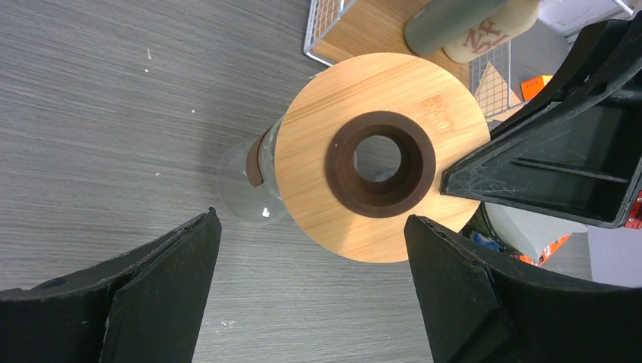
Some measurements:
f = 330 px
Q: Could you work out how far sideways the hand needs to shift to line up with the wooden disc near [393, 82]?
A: right 4.1 cm
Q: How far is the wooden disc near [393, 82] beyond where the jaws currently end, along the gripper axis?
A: ~6.5 cm
